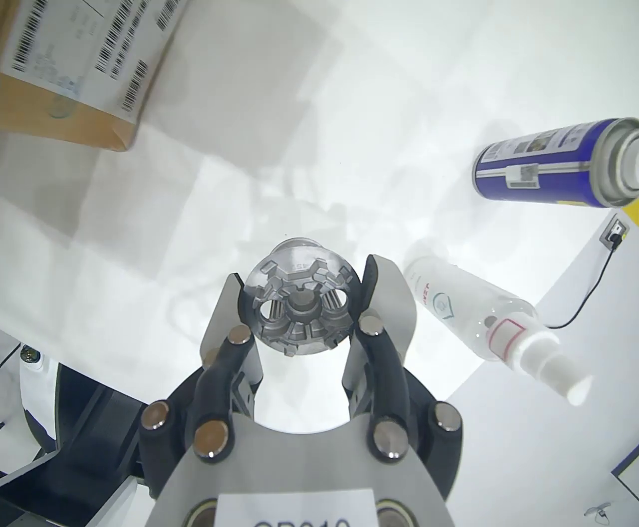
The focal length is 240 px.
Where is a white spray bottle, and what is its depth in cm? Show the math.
Position in the image: (474, 319)
Edge pixels: (482, 358), (515, 295)
Size in pixels = sqrt((515 - 482)**2 + (358 - 295)**2) = 71 px
Actual size ~ 3.8 cm
Distance from the camera = focal length * actual size / size in pixels = 240 * 3.8 / 71 = 12.8 cm
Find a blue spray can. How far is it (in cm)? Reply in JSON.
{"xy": [554, 162], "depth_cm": 11.8}
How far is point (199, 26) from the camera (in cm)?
15.1
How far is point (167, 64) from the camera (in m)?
0.157
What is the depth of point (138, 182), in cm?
18.2
